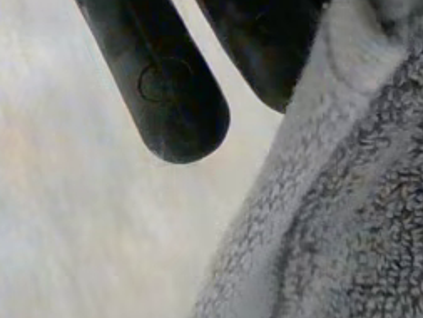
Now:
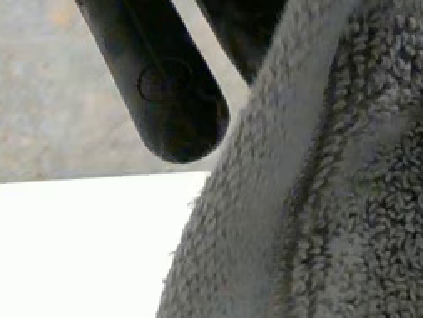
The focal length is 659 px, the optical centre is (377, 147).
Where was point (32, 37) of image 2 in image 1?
out of view
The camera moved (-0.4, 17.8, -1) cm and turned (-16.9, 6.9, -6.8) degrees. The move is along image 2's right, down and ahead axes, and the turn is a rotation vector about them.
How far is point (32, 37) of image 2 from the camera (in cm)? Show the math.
Match in image 1: out of view, so can't triangulate
Estimated depth ~ 53.3 cm
